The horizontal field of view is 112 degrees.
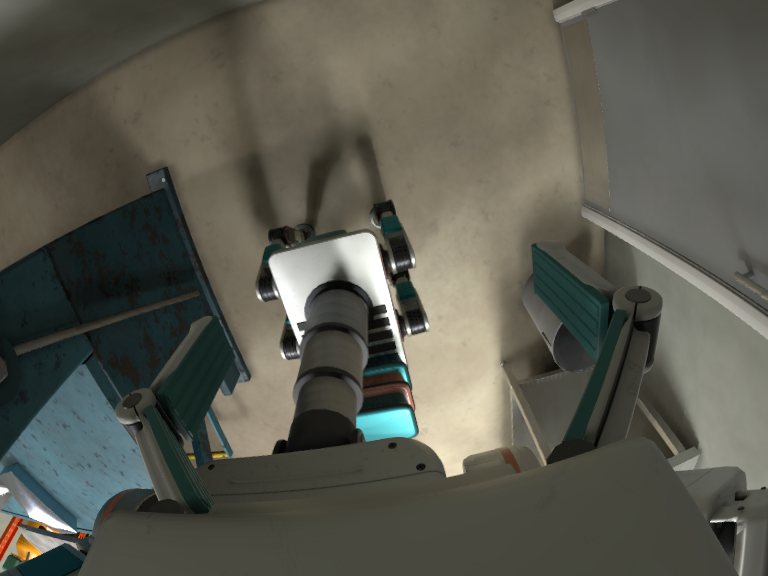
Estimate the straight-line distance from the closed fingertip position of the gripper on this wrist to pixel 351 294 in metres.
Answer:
0.874

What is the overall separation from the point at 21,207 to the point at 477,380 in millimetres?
2596

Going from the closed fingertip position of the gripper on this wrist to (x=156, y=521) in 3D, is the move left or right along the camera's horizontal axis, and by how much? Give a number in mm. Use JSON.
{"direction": "left", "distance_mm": 34}

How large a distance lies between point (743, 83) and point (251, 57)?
5.107 ft

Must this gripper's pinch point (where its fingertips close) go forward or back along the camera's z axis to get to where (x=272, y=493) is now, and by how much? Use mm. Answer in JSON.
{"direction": "forward", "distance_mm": 284}

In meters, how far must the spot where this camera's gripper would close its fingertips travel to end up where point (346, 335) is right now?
0.711

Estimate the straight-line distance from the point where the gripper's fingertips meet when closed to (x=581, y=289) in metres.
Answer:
0.087

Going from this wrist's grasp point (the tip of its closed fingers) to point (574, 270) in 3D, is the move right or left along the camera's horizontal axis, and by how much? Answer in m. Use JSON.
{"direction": "right", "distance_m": 0.073}

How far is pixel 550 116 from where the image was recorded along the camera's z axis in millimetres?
1396

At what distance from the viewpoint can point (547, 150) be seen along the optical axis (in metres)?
1.456

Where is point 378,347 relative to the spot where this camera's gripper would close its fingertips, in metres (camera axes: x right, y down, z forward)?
(-0.012, 0.169, 0.981)

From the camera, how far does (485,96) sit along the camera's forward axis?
136.5cm

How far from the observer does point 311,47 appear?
4.155 feet

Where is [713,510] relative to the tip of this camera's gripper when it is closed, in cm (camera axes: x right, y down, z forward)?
(24.2, 15.4, 0.8)

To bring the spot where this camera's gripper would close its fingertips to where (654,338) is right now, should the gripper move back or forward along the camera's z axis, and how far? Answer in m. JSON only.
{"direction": "back", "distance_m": 0.069}

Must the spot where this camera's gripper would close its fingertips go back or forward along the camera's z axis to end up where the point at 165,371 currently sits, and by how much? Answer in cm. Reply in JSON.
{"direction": "back", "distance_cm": 4.1}

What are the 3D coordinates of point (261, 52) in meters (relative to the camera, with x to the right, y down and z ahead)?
(-0.465, -0.894, 1.261)

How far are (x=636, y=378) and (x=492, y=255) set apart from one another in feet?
5.302

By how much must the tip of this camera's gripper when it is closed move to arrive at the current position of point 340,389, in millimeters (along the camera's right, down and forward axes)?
(-77, 182, 542)

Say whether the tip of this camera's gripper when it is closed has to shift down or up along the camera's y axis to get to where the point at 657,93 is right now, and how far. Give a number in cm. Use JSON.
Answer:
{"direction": "up", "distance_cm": 57.0}
